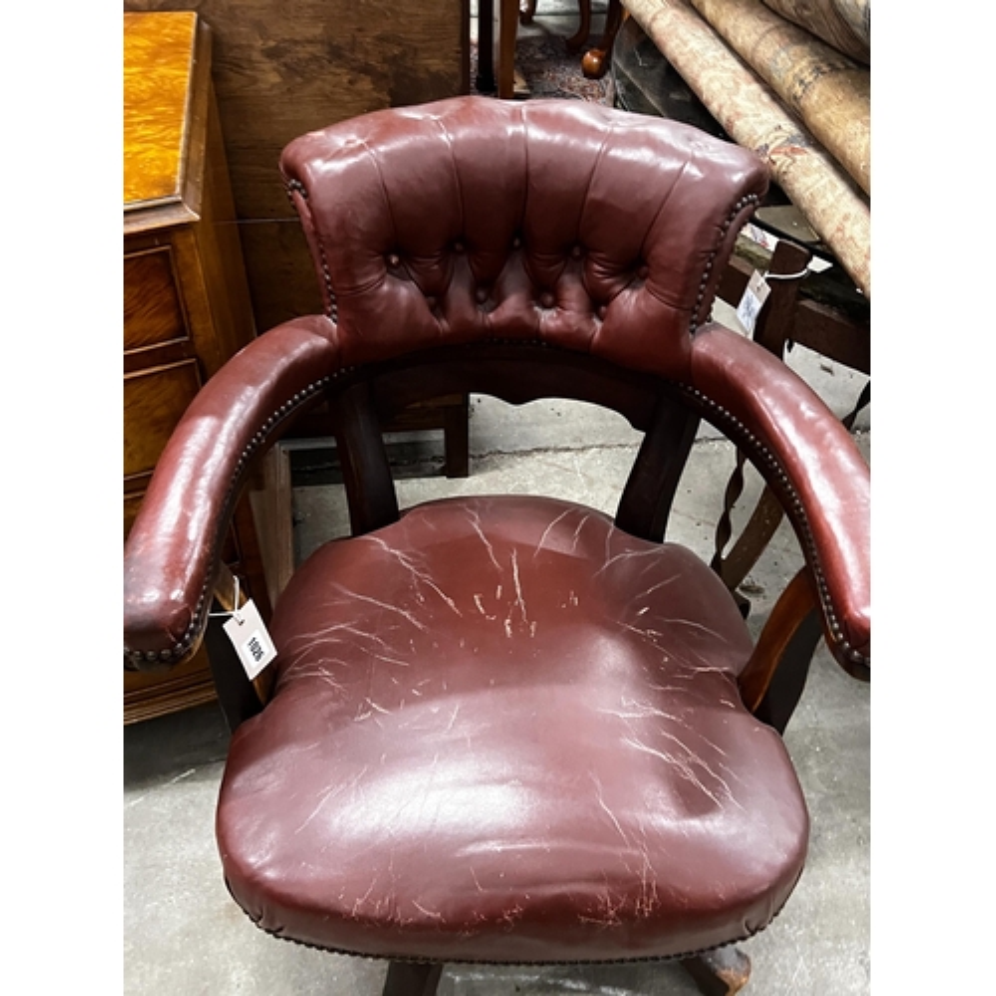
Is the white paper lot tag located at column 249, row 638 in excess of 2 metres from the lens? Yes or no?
No.
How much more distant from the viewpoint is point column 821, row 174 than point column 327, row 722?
Roughly 0.41 metres.
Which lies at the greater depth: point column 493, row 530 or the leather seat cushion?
Point column 493, row 530.
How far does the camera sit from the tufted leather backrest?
Roughly 1.47 metres.
